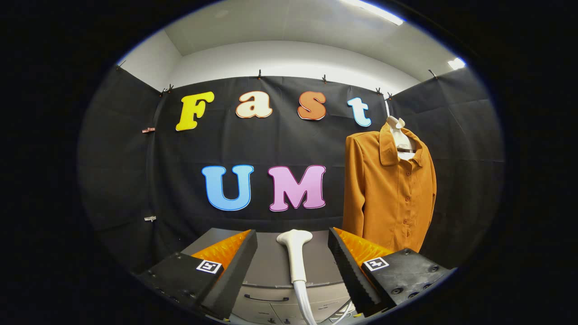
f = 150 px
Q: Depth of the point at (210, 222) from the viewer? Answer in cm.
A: 73.8
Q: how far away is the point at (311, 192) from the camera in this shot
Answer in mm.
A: 857
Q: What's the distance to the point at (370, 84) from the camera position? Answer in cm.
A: 99.5
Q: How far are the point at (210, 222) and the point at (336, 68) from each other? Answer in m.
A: 1.628
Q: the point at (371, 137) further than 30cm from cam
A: yes
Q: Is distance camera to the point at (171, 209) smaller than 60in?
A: yes
